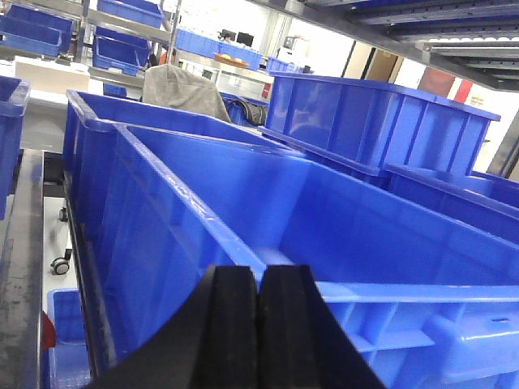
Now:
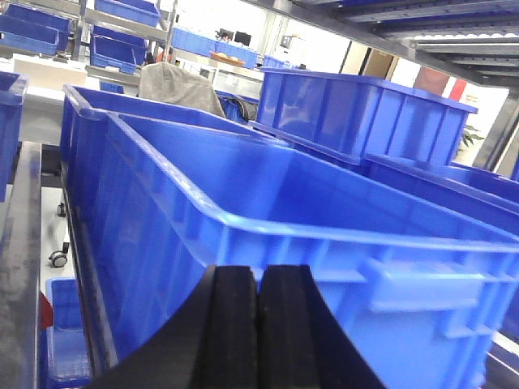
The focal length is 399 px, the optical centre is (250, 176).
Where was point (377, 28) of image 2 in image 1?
[391, 31]
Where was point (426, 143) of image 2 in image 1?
[446, 151]
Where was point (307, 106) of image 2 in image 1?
[319, 111]
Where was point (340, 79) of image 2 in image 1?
[356, 85]
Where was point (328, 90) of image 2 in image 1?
[343, 96]
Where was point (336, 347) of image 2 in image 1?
on the gripper
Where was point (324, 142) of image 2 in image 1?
[340, 150]
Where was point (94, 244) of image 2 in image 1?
[101, 268]
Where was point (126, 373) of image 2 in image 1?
on the gripper
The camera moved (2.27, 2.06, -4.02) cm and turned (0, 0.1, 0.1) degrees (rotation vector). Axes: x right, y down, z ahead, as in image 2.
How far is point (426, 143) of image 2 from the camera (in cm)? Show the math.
Match in image 1: (446, 151)
Lens distortion: small
Without the rotation = (446, 151) rotated by (0, -0.1, -0.1) degrees = (445, 151)
Shift in x = 445 - 426 = 19 px
Pixels from centre = 445 - 250 = 195 px
Depth = (focal length · move right - pixels from centre · move ahead) / shift = (399 · 2.27 - 195 · (-4.02)) / 19 = (905.73 - (-783.9)) / 19 = 1689.63 / 19 = 88.9 cm
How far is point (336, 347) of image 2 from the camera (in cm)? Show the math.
Match in image 1: it moves with the camera, so can't triangulate
Depth by eye ≈ 8.1 cm
